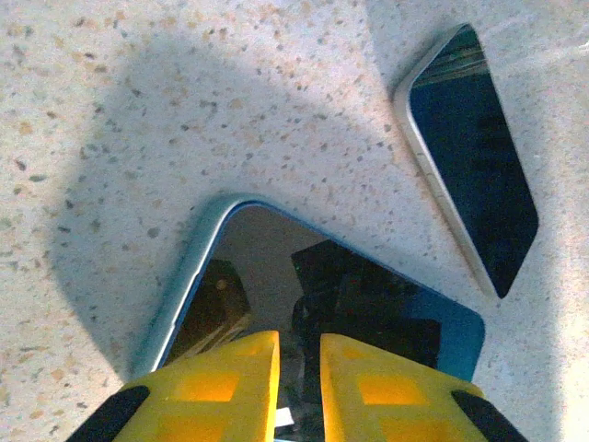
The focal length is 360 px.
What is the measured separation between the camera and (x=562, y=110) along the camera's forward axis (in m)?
0.27

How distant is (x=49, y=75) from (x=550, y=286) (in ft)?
1.07

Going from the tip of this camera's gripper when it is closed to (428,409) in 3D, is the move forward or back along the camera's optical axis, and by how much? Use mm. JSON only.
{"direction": "back", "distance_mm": 35}

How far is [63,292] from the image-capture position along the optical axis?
0.310 ft

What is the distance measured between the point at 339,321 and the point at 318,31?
11.2 centimetres

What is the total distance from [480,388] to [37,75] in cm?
26.1

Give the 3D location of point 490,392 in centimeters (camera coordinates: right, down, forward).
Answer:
(12.5, 10.9, 22.5)

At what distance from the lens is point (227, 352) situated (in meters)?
0.08

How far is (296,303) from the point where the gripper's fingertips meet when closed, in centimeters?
3.2

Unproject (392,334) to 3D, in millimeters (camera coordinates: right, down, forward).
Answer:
(42, 49, 153)

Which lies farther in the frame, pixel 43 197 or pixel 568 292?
pixel 568 292

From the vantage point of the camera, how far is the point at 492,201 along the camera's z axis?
0.652ft

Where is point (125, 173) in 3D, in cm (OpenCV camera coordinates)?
(-4.8, -1.3, 10.2)

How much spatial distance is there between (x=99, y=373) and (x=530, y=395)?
28.8 centimetres

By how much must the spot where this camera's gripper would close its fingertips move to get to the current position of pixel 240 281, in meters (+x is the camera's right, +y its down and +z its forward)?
(-0.018, -0.015, 0.019)

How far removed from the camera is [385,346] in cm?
15.1

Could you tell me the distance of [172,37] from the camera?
0.11 meters

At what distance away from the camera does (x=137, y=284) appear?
10.5cm

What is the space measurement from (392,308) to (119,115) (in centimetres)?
12.4

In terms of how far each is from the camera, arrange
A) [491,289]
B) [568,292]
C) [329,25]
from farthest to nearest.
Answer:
[568,292]
[491,289]
[329,25]

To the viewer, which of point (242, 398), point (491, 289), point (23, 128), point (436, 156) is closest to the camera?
point (242, 398)

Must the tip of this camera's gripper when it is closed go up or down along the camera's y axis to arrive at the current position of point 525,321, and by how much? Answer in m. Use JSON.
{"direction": "down", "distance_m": 0.037}

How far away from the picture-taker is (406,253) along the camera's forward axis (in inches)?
6.81

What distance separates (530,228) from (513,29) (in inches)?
5.01

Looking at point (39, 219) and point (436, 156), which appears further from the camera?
point (436, 156)

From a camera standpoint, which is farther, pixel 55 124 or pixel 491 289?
pixel 491 289

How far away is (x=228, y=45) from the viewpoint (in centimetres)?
11.8
